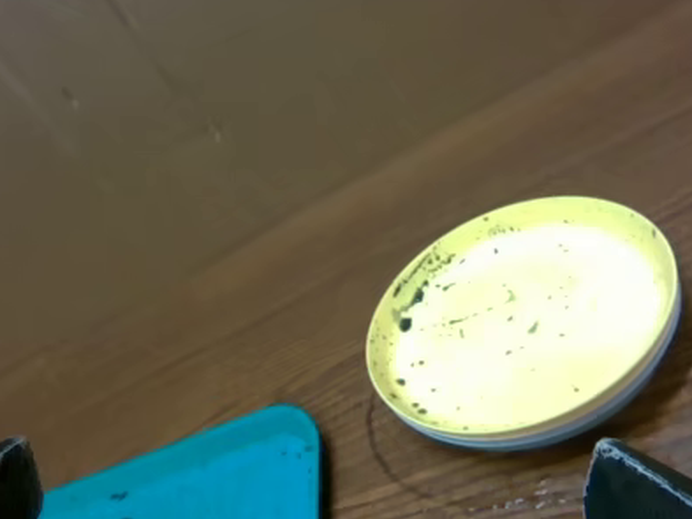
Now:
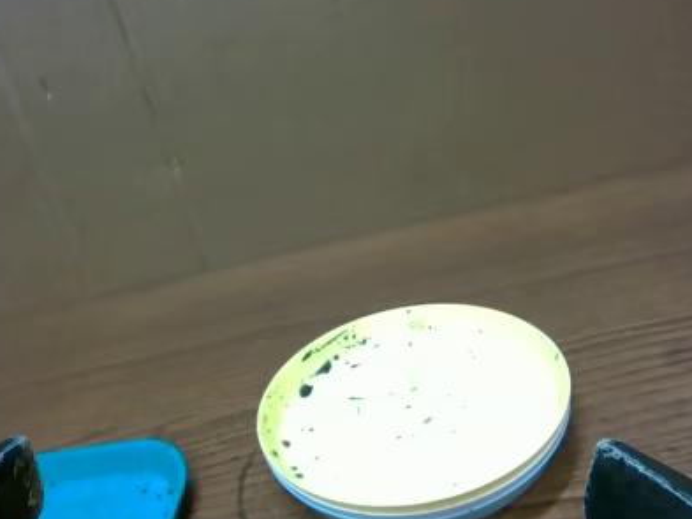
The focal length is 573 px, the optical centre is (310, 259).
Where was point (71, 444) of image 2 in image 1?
[207, 422]
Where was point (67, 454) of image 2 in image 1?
[208, 434]
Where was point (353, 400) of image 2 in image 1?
[453, 323]
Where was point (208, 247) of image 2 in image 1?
[270, 199]
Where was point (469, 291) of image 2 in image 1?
[543, 176]
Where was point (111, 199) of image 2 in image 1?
[166, 183]
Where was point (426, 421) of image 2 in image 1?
[532, 329]
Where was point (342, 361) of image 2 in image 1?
[433, 286]
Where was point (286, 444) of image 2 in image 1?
[400, 382]
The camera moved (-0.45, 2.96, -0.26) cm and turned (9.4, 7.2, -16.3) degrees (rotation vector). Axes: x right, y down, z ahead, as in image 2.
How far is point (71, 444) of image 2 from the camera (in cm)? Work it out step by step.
In image 1: (207, 422)
Lens distortion: small
Corrected for the turn = (207, 422) rotated by (-9.4, -7.2, 16.3) degrees = (62, 486)
Disparity in y = 486 − 444 = 42 px
Pixels from centre = 486 − 259 = 227 px
Depth = (focal length × move down − pixels from centre × move ahead) / disparity = (573 × 2.96 − 227 × (-0.26)) / 42 = (1696.08 − (-59.02)) / 42 = 1755.1 / 42 = 41.8 cm
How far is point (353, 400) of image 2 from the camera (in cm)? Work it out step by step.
In image 1: (453, 323)
Lens distortion: small
Corrected for the turn = (453, 323) rotated by (-9.4, -7.2, 16.3) degrees = (346, 446)
Disparity in y = 446 − 400 = 46 px
Pixels from centre = 446 − 259 = 187 px
Depth = (focal length × move down − pixels from centre × move ahead) / disparity = (573 × 2.96 − 187 × (-0.26)) / 46 = (1696.08 − (-48.62)) / 46 = 1744.7 / 46 = 37.9 cm
